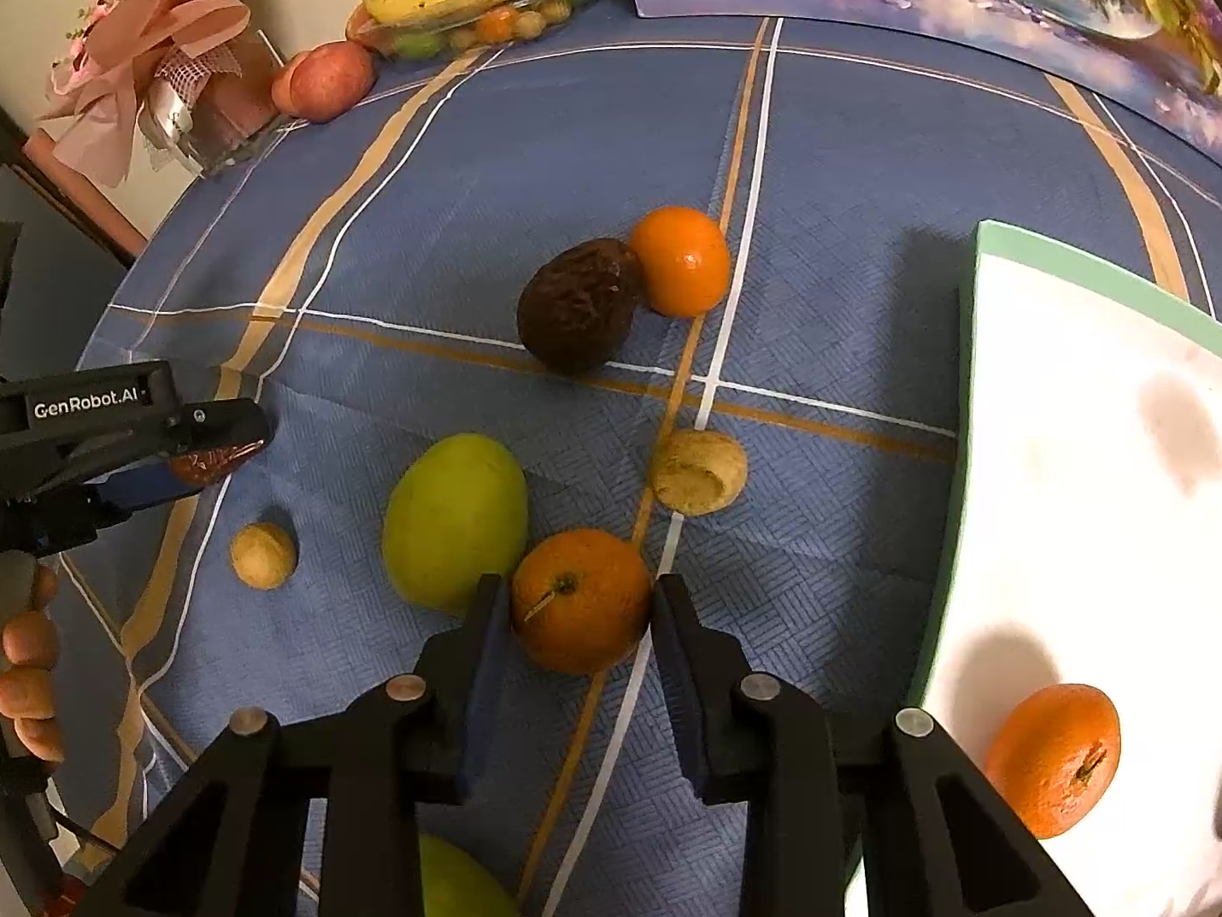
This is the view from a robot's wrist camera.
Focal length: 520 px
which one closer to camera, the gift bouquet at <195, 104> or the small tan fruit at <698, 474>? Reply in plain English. The small tan fruit is the nearer one.
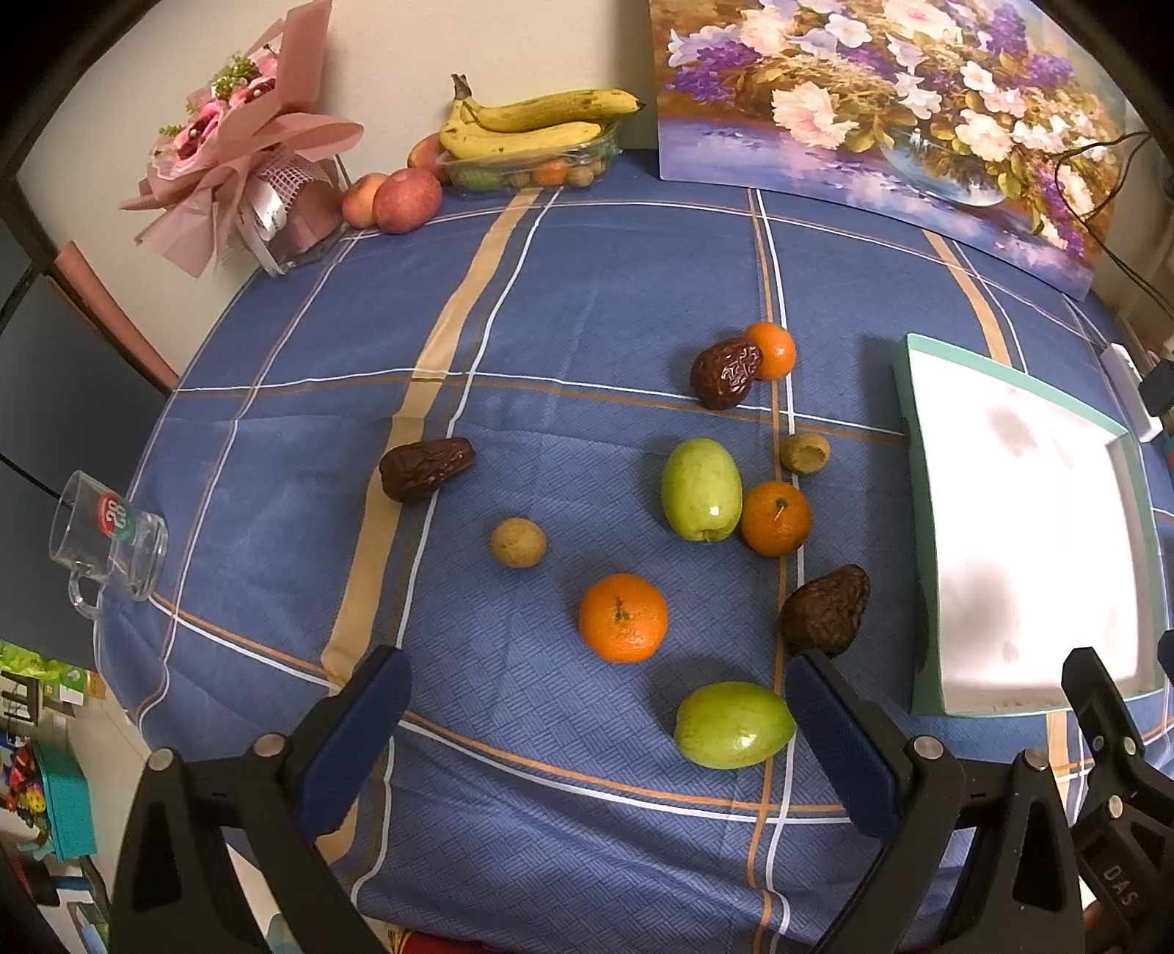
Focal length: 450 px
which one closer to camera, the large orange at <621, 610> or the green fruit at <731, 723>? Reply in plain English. The green fruit is the nearer one.
